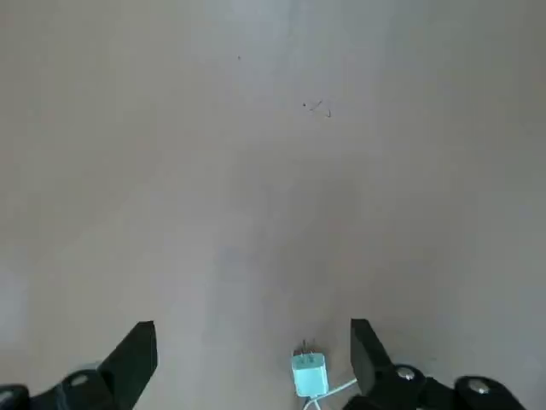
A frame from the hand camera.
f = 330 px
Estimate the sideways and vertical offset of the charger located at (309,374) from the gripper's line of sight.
Right 5.1 cm, down 18.3 cm.
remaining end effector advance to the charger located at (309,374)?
Approximately 23.4 cm.
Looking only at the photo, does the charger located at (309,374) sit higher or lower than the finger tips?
Lower.
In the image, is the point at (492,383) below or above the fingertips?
Below.
